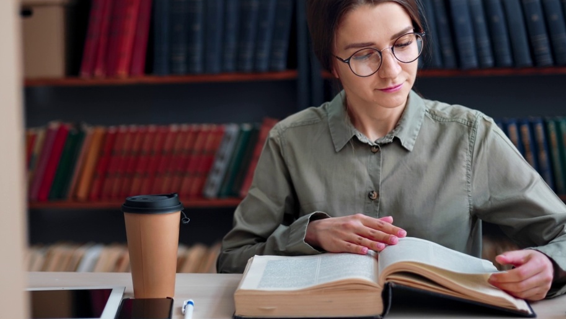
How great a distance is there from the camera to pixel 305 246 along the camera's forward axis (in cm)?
118

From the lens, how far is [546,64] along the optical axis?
86.6 inches

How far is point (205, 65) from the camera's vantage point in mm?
2304

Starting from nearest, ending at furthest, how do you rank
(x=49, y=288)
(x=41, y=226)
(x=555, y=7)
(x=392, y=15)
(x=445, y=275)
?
(x=445, y=275) < (x=49, y=288) < (x=392, y=15) < (x=555, y=7) < (x=41, y=226)

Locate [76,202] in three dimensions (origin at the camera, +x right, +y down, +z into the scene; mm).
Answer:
(-732, 153, 2379)

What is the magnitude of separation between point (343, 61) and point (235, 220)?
395 millimetres

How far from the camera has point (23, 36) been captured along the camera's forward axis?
7.69 feet

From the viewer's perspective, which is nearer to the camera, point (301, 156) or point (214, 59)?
point (301, 156)

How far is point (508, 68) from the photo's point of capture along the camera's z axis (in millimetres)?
2251

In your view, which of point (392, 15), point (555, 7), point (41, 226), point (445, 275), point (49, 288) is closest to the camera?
point (445, 275)

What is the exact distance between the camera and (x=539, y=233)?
1259 mm

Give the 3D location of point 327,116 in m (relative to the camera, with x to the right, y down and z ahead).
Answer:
(0.10, -0.09, 1.47)

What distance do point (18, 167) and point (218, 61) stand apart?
6.54ft

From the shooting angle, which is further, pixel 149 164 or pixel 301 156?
pixel 149 164

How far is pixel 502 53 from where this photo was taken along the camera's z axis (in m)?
2.20

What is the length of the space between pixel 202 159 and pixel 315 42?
39.5 inches

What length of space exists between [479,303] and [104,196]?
1721 millimetres

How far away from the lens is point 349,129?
4.64 ft

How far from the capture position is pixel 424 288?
0.90 m

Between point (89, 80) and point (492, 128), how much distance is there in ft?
4.80

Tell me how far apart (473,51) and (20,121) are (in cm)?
205

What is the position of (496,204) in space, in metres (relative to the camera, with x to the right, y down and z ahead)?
(0.41, 0.09, 1.33)

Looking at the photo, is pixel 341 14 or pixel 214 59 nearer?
pixel 341 14
